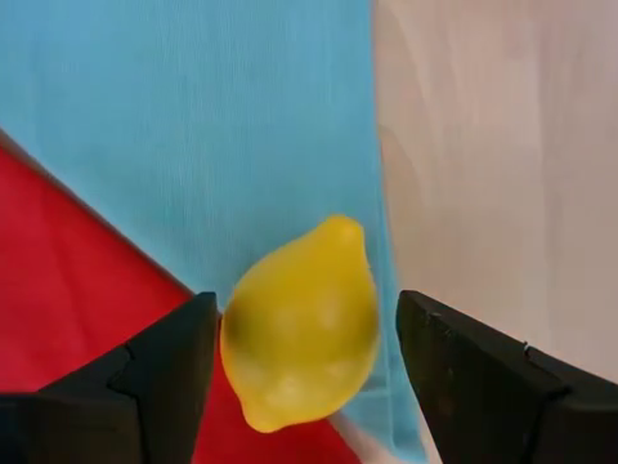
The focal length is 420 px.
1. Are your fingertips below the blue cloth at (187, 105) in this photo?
Yes.
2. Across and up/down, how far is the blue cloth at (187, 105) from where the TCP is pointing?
Left by 33 millimeters; up by 50 millimeters.
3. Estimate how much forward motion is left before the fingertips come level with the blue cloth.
42 millimeters.
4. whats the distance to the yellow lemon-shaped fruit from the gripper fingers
8 millimeters.
